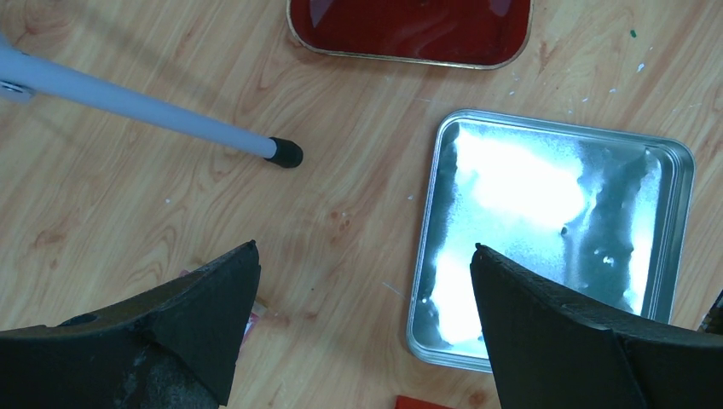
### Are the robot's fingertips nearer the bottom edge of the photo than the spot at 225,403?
no

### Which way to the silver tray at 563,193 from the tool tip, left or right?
right

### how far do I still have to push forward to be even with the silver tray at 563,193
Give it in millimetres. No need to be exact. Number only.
99

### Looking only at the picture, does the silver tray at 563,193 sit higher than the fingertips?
yes

